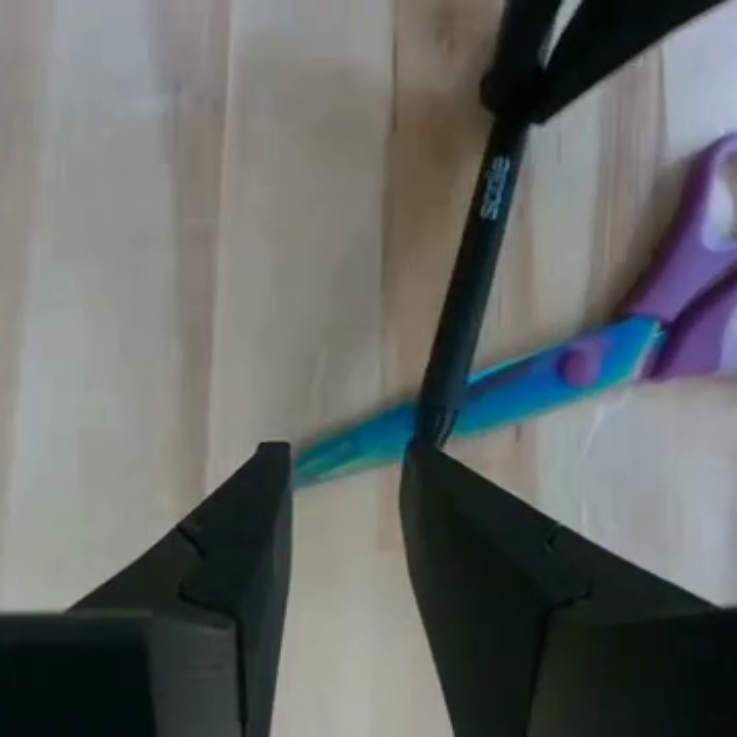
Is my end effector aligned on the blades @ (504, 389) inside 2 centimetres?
No
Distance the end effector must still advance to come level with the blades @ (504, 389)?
Looks like 64 millimetres.
